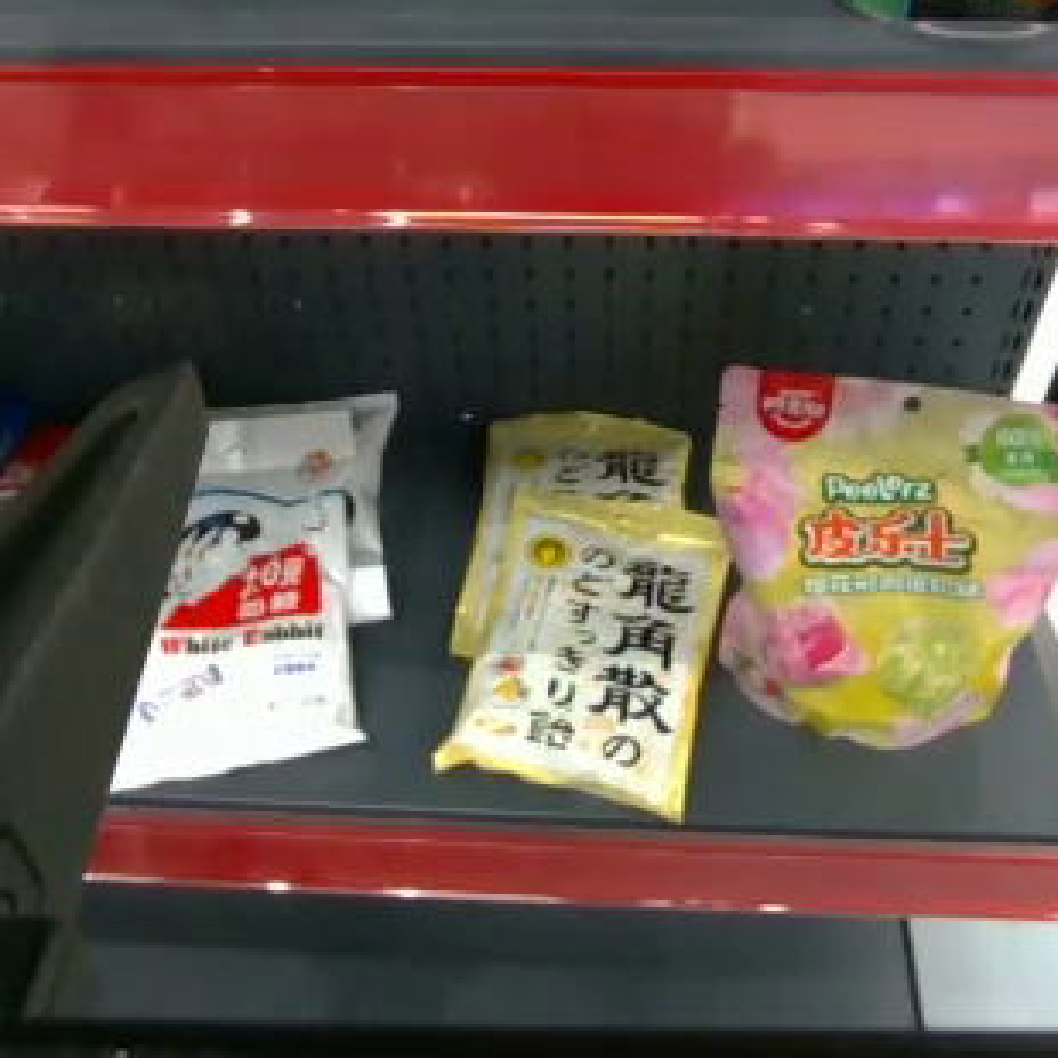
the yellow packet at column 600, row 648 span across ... 12.2 cm
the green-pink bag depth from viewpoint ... 54.5 cm
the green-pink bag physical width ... 15.3 cm
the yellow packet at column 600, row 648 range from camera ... 62.4 cm
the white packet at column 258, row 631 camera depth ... 62.3 cm
